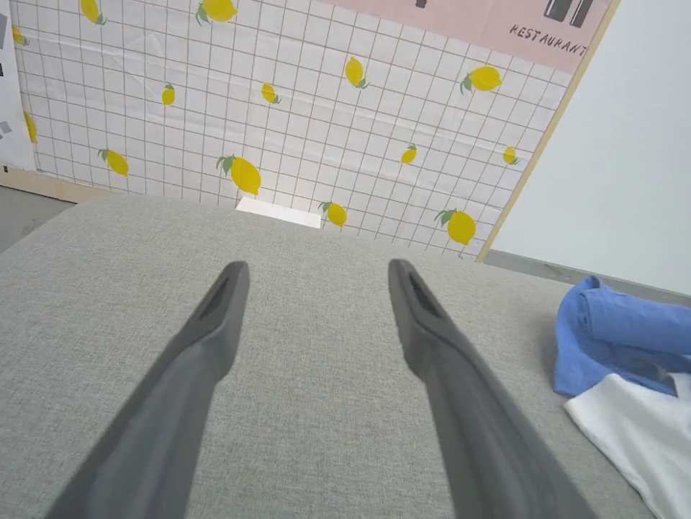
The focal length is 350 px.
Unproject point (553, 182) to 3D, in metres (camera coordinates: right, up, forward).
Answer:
(0.628, 0.236, 1.134)

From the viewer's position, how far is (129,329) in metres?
0.23

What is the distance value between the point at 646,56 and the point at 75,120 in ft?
4.85

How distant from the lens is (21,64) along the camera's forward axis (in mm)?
721

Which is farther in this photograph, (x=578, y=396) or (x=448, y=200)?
(x=448, y=200)

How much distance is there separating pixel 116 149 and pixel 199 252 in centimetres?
74.4

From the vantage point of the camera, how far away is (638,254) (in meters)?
1.29

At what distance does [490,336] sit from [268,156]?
2.326 ft

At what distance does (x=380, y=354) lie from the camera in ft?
0.89

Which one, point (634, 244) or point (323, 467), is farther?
point (634, 244)

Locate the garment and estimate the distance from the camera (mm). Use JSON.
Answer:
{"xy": [657, 346], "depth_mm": 304}

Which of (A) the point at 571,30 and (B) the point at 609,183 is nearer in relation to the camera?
(A) the point at 571,30

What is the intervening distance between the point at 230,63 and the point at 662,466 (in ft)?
2.93

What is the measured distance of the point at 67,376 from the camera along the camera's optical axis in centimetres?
19.2

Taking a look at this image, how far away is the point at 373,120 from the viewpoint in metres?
0.83

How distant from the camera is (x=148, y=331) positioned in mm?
234

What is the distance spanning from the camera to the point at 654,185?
3.773 feet

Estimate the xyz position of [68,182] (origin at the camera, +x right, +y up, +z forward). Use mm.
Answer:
(-772, 215, 893)
